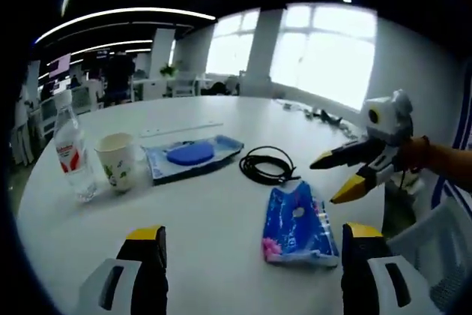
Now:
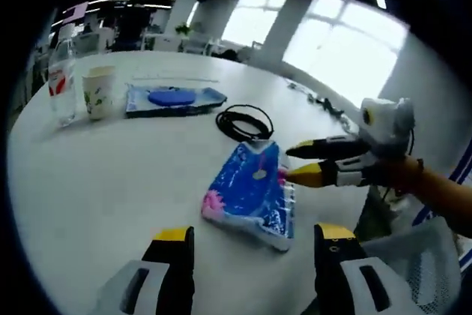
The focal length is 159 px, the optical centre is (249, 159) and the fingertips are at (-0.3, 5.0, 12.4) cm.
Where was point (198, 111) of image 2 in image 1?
[222, 164]
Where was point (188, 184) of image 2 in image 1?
[242, 238]
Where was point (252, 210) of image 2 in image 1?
[305, 244]
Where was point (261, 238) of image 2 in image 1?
[316, 263]
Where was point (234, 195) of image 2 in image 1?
[285, 235]
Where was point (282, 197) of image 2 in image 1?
[320, 224]
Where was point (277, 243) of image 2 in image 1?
[328, 262]
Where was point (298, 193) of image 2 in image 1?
[331, 213]
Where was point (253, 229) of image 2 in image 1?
[310, 259]
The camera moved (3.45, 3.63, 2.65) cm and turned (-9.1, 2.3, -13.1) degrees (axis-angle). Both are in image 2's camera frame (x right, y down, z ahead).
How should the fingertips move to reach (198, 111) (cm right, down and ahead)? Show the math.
Match in image 1: (222, 164)
Lens distortion: too large to triangulate
Depth by eye ~ 28.6 cm
Right of the camera ~ -9.9 cm
Down from the camera ~ -9.3 cm
Offset = (right, down, depth) - fingertips = (-9.9, -9.3, 28.6) - (-0.3, 5.0, 12.4) = (-9.6, -14.3, 16.2) cm
Between the fingers? no
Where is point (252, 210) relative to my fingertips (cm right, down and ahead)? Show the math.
Match in image 1: (305, 244)
Lens distortion: too large to triangulate
Depth by eye ~ 15.3 cm
Right of the camera = (x - centre x) * depth / focal length = (252 - 249) * 15.3 / 159 = 0.3 cm
Down from the camera = (y - centre y) * depth / focal length = (210 - 159) * 15.3 / 159 = 4.9 cm
Offset = (right, down, depth) - fingertips = (0.3, 4.9, 15.3) - (-0.3, 5.0, 12.4) = (0.6, -0.1, 2.9) cm
Between the fingers? no
